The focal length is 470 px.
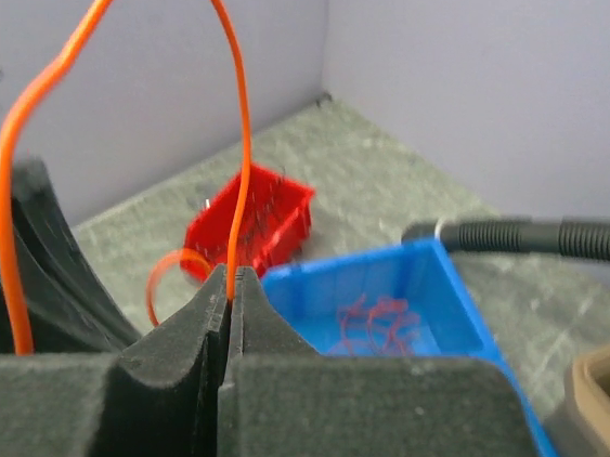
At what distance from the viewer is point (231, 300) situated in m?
0.11

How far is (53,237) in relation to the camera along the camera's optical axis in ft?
0.68

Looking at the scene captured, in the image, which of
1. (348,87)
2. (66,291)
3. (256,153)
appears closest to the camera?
(66,291)

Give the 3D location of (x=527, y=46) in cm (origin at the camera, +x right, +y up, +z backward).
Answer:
(26.5, 22.0, -58.8)

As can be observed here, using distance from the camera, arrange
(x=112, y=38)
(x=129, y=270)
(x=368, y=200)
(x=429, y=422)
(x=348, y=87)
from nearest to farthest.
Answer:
(x=429, y=422) < (x=112, y=38) < (x=129, y=270) < (x=368, y=200) < (x=348, y=87)

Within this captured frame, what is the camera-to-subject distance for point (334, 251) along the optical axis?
698 millimetres

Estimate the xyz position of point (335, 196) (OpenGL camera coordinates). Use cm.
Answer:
(4.6, 5.2, -76.6)

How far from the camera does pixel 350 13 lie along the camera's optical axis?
2.604 ft

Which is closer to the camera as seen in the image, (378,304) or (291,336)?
(291,336)

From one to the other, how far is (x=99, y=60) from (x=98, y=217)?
0.26m

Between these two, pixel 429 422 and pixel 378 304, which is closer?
pixel 429 422

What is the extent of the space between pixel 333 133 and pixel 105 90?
40.0cm

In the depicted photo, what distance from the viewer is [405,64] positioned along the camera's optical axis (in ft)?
2.47

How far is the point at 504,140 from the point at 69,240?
617mm

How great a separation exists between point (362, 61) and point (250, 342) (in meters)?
0.81

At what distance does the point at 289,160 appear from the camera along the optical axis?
2.686 ft

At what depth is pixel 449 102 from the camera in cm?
72.1

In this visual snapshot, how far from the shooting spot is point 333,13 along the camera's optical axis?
82.6 cm

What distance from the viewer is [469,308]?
515 millimetres

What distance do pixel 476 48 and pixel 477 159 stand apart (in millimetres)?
166

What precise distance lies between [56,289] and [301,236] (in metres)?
0.49

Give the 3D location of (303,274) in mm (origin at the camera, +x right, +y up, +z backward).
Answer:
(-3, -53, -547)

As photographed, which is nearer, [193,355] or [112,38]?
[193,355]
